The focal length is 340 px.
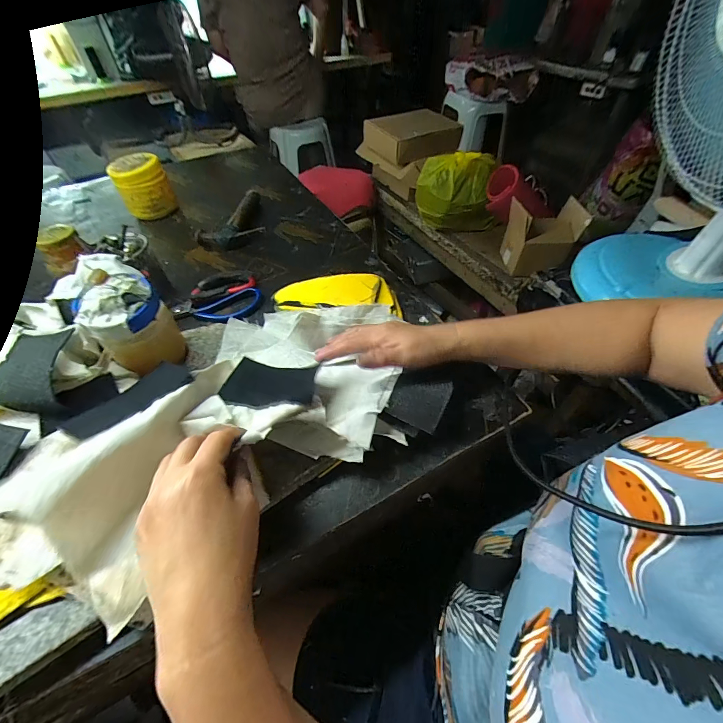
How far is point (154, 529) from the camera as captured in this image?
20.3 centimetres

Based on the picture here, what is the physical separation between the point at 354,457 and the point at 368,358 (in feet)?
0.319

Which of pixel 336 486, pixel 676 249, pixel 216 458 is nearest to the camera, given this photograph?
pixel 216 458

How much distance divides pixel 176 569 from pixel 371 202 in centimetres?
146.8

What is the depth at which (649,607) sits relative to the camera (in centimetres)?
16.9

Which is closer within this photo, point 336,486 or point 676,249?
point 336,486

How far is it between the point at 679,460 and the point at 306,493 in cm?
28.3

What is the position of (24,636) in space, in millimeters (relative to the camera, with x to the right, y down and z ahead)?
(-249, 203, 250)

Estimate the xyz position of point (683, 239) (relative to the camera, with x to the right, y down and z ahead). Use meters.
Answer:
(0.593, -0.226, 0.625)

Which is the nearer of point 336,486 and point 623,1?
point 336,486

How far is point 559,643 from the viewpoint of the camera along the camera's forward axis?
190 millimetres

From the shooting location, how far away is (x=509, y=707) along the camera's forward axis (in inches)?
7.33

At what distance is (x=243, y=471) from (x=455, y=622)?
0.275 metres

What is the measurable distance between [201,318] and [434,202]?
793 millimetres

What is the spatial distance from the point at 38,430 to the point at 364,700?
16.49 inches

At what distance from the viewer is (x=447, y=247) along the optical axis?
3.648 ft

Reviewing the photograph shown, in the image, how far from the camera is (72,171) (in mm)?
1998

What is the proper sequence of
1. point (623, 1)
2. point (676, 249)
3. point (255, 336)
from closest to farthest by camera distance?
point (255, 336)
point (676, 249)
point (623, 1)

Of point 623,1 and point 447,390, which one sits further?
point 623,1

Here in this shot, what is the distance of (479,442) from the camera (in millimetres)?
354

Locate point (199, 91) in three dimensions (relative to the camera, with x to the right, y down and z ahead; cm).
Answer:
(-72.2, -120.3, 150.7)

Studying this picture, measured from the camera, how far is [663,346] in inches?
12.07

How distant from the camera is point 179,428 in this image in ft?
0.994
